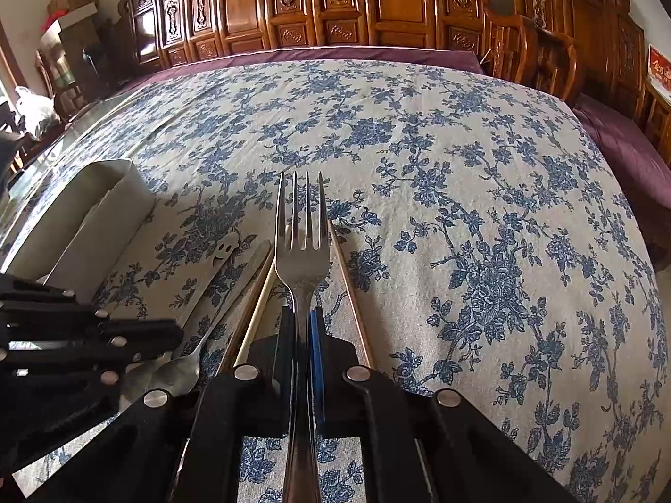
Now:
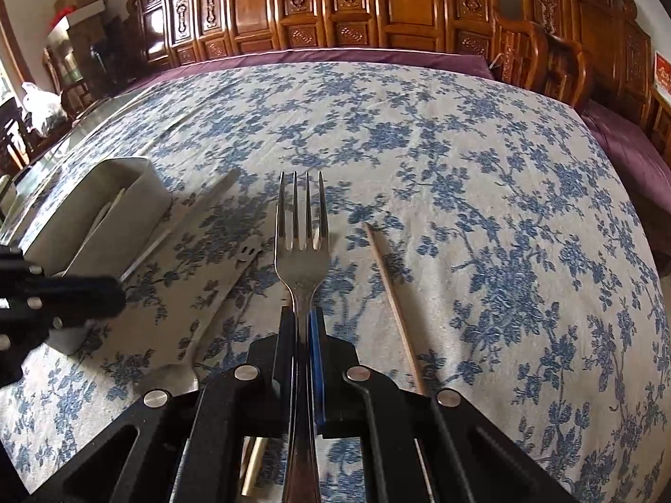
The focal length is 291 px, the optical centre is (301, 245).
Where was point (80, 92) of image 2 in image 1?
[73, 95]
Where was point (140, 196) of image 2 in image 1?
[123, 197]
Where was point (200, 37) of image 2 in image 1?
[191, 37]
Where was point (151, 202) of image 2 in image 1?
[135, 204]
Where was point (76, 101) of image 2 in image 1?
[68, 104]
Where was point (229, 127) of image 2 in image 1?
[213, 128]
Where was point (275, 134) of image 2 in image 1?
[257, 133]
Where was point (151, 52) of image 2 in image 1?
[142, 54]
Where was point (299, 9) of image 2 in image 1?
[288, 8]
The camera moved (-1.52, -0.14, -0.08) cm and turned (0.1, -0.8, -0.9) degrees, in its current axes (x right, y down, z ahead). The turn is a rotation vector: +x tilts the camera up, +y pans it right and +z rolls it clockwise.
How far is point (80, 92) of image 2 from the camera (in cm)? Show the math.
Match in image 1: (73, 95)
Lens distortion: too large to triangulate
Depth by eye ≈ 121.5 cm
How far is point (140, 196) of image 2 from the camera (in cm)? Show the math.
Match in image 1: (123, 197)
Lens distortion: too large to triangulate
Depth by eye ≈ 23.9 cm
